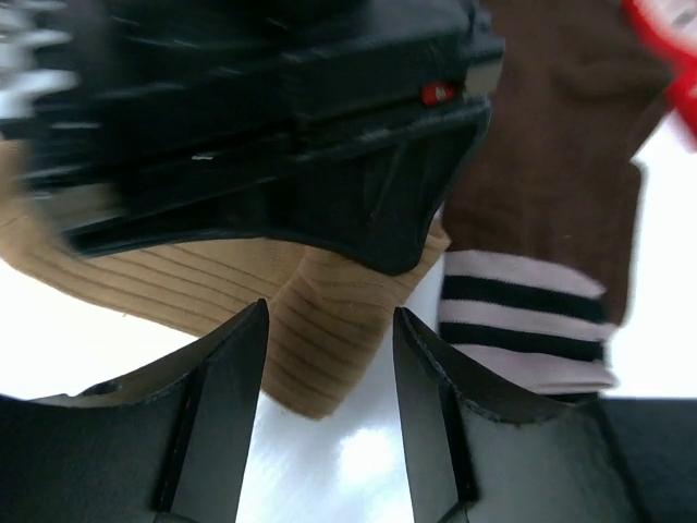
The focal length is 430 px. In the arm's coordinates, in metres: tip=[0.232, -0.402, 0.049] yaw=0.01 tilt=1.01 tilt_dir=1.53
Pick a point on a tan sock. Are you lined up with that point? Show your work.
Tan sock: at (334, 307)
Spot straight below the gripper: (329, 315)
Offset right in the image ≈ 0.002 m
Offset up in the image ≈ 0.003 m
Image right, in the arm's axes = (cos(yaw), sin(yaw)) = (cos(0.01), sin(0.01)) = (1.000, 0.010)
Image up, in the arm's axes = (-sin(yaw), cos(yaw)) = (-0.010, 1.000)
Move = offset right * image right + offset up * image up = 0.002 * (1.000, 0.010) + 0.003 * (-0.010, 1.000) = (0.002, 0.003) m
Target = tip + move = (0.232, -0.402) + (0.002, 0.003) = (0.234, -0.399) m
Length of the move = sqrt(0.002^2 + 0.003^2) = 0.004 m
Lined up (within 0.02 m)? 0.004 < 0.02, so yes
